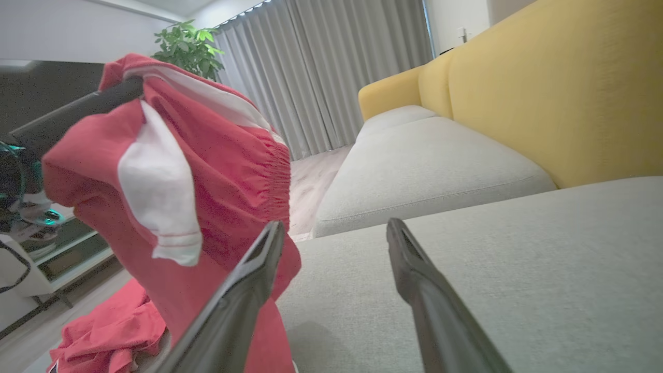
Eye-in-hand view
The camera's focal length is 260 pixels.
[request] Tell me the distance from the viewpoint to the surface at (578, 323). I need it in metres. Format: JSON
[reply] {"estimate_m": 0.19}
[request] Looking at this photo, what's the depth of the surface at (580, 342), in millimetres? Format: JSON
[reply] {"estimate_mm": 179}
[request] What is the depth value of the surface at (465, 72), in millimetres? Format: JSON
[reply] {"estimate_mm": 1037}
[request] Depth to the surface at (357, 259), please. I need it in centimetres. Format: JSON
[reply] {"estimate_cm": 36}
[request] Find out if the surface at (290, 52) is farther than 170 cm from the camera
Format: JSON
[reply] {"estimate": true}
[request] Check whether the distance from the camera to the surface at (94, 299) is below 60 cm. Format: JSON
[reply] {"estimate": false}
